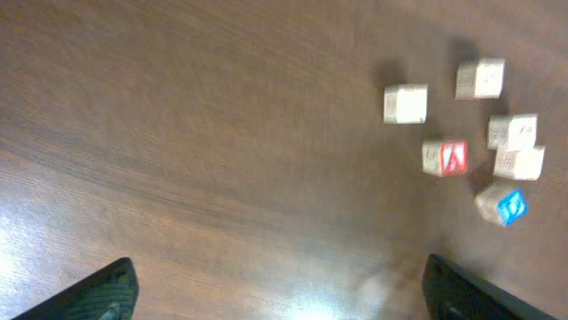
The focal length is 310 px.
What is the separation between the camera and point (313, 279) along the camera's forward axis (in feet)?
1.112

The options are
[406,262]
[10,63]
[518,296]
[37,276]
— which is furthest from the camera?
[518,296]

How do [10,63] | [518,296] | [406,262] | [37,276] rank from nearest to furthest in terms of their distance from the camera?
[10,63], [37,276], [406,262], [518,296]

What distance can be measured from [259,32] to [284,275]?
0.822ft

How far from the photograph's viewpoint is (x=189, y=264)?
31.4cm

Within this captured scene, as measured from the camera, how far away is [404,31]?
32.0 cm

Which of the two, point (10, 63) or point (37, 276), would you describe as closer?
point (10, 63)

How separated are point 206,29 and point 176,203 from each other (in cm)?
16.9

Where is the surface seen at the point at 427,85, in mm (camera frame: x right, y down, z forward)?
(154, -80, 331)

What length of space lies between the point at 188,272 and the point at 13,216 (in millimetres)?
169

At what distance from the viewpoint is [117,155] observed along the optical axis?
11.39 inches

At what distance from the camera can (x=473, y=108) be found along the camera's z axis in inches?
13.53

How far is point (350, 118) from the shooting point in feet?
1.056

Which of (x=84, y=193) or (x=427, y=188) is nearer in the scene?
(x=84, y=193)

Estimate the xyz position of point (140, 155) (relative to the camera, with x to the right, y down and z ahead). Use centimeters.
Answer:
(-13.7, -0.4, 29.3)

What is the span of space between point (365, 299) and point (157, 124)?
0.971 ft

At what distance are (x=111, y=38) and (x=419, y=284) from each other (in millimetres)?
415

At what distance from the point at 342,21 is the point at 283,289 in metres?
0.286

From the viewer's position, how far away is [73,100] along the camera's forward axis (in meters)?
0.277

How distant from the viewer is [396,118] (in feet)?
0.991

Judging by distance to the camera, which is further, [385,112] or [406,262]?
[406,262]

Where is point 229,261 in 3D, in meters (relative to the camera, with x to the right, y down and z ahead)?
(-0.057, 0.106, 0.321)

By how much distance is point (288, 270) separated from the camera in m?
0.333
